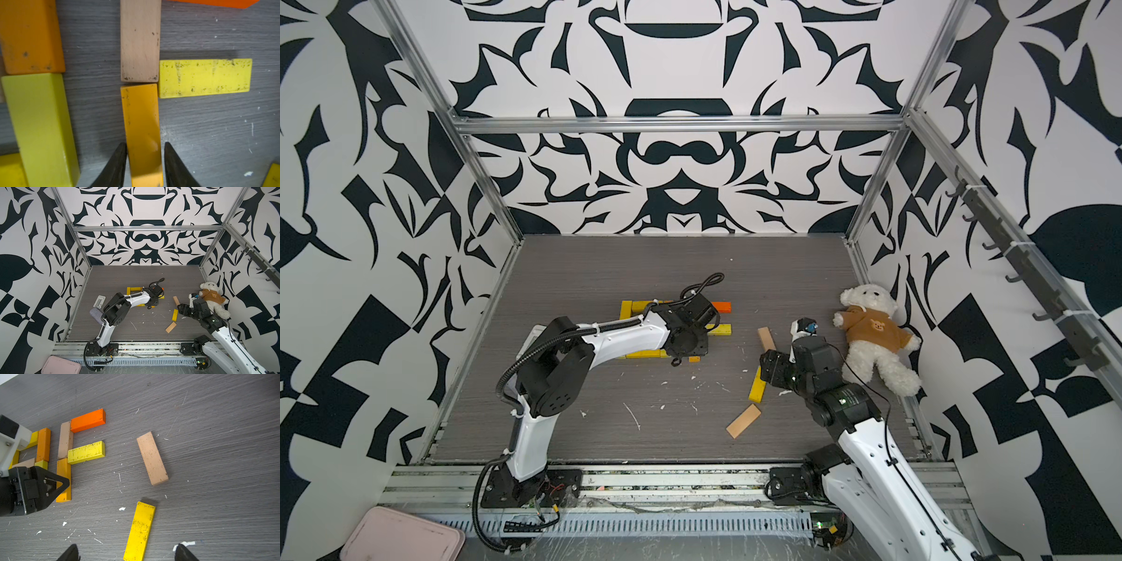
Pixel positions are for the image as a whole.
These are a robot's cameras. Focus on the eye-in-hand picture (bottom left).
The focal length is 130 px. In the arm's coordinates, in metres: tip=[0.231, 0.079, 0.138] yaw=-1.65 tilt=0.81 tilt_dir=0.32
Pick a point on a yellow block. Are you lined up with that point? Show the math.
Yellow block: at (140, 533)
Spot straight below the gripper: (160, 530)
Error right in the image ≈ -0.030 m
Error up in the image ≈ -0.005 m
Image right, in the arm's axes = (cos(yaw), sin(yaw)) = (cos(-1.65), sin(-1.65)) = (-0.079, -0.997)
Image up, in the arm's axes = (-sin(yaw), cos(yaw)) = (0.997, -0.079)
Move = error right · image right + error up · image up = -0.030 · (-0.079, -0.997) + (-0.005) · (0.997, -0.079) = (-0.003, 0.030) m
Goal = tip + move = (0.231, 0.079) + (-0.003, 0.030) = (0.228, 0.109) m
Length of the move = √((-0.003)² + 0.030²) = 0.030 m
Lined up (within 0.02 m)? 0.030 ≥ 0.02, so no
